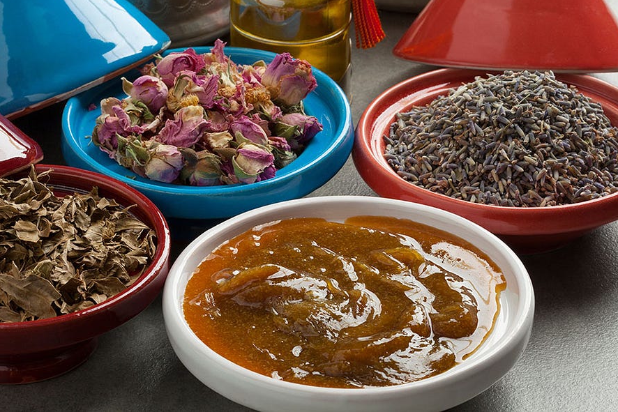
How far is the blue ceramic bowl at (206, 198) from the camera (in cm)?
65.0
